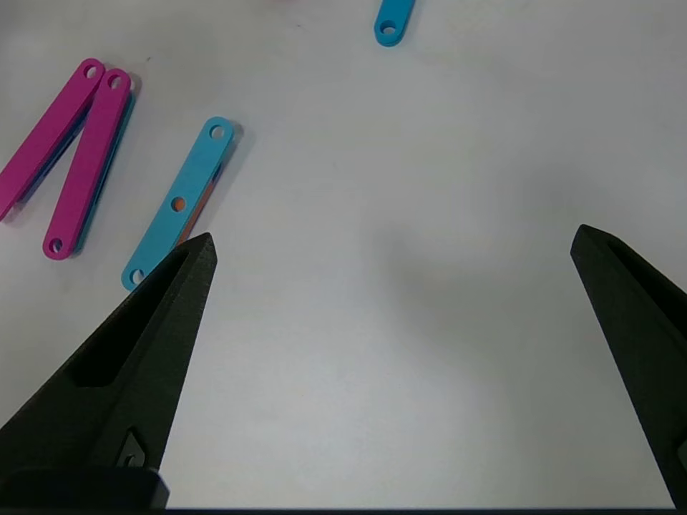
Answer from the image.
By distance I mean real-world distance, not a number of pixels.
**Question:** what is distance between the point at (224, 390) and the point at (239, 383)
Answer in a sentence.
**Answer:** I get 0.4in.

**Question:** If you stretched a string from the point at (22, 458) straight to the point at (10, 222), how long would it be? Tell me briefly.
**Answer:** Estimated: 12.3in.

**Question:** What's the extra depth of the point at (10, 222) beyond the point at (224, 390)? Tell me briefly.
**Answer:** Roughly 1.8in.

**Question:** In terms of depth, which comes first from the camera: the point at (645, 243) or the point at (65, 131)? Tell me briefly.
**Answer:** Should be the point at (645, 243).

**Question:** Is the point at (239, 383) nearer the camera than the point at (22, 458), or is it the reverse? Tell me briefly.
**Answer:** Looks like the point at (22, 458).

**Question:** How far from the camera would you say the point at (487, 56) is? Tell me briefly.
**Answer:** 10.9in from the camera.

